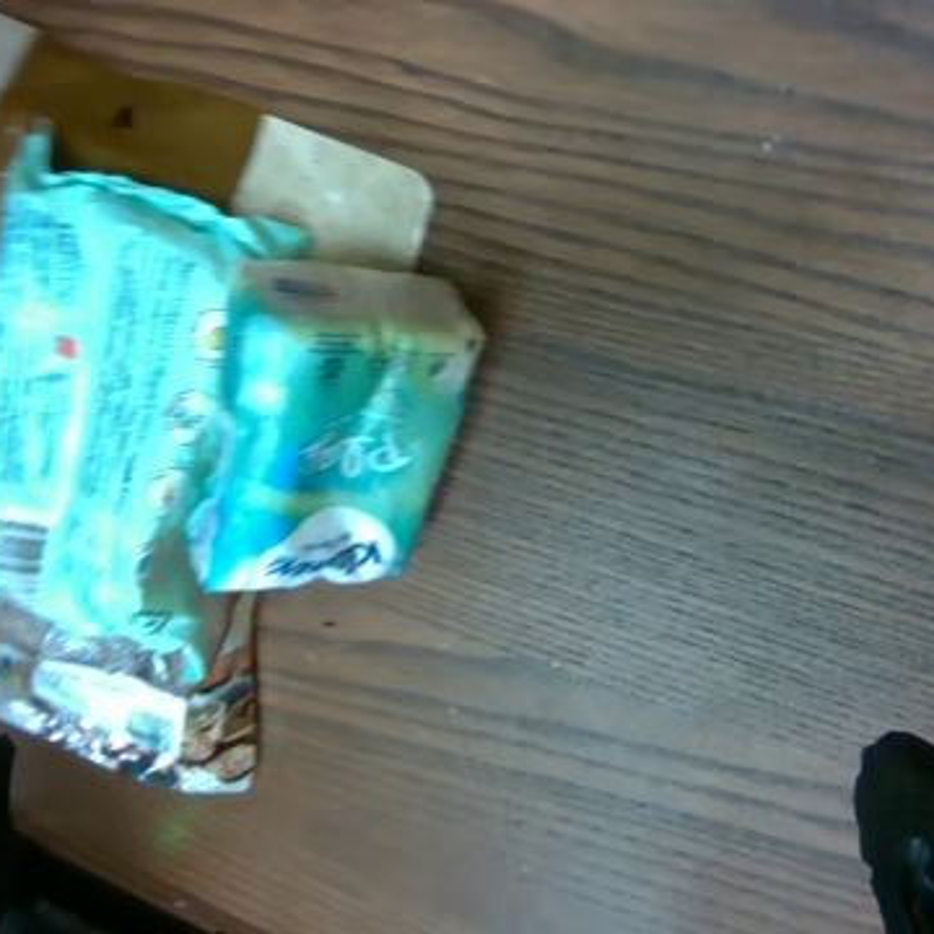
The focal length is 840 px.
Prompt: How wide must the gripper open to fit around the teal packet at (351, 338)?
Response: The physical width of the teal packet at (351, 338) comes out to 4.9 centimetres.

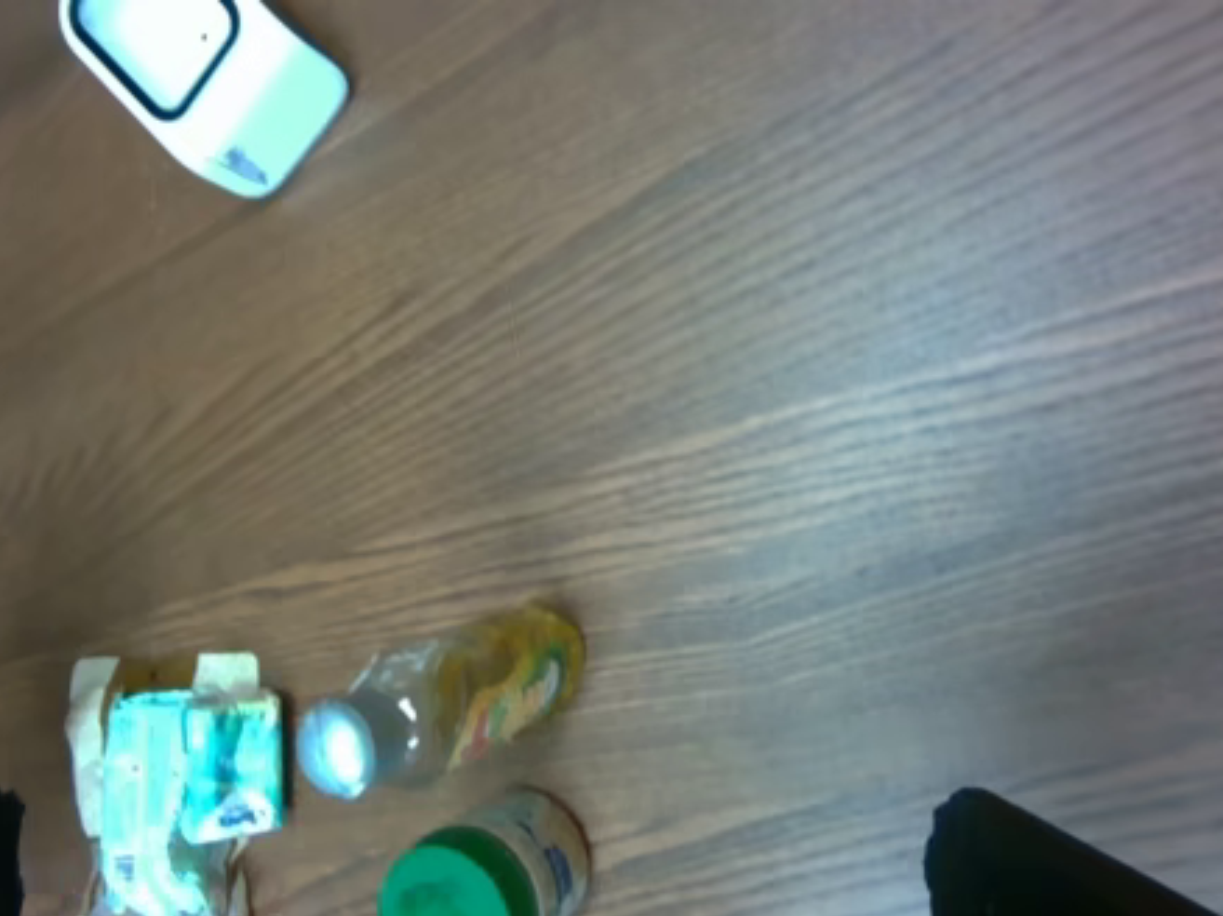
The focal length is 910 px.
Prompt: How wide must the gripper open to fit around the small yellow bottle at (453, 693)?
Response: The physical width of the small yellow bottle at (453, 693) comes out to 4.9 centimetres.

